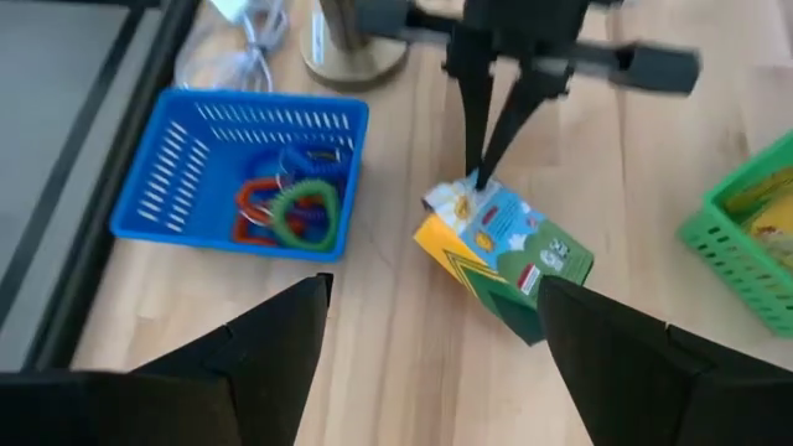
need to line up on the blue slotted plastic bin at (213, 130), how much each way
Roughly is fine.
16cm left and 2cm up
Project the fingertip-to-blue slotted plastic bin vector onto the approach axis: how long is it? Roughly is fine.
23cm
